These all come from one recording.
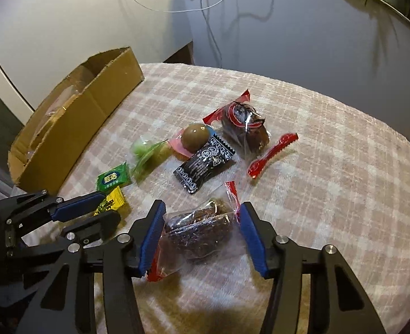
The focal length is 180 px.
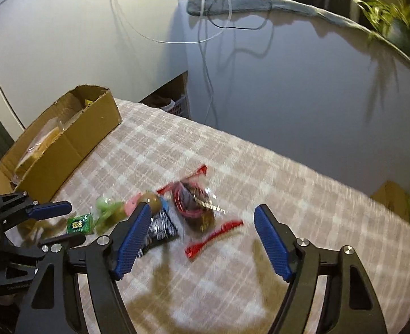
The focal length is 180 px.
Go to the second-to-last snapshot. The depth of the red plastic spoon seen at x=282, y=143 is 0.14 m.
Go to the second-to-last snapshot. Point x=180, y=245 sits 0.11 m from the camera.
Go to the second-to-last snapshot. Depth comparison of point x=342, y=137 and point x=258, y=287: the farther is point x=342, y=137.
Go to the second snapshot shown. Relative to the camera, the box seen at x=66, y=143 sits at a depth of 0.19 m.
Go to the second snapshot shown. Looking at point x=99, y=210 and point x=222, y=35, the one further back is point x=222, y=35.
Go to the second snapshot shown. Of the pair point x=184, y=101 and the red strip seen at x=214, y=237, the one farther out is point x=184, y=101.
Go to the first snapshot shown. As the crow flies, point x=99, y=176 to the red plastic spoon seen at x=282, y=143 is 0.19 m.
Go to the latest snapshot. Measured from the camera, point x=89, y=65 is 0.34 m away.
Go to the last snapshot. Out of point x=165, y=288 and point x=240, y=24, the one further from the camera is point x=240, y=24.
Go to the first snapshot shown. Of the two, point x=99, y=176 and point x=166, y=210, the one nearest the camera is point x=166, y=210.
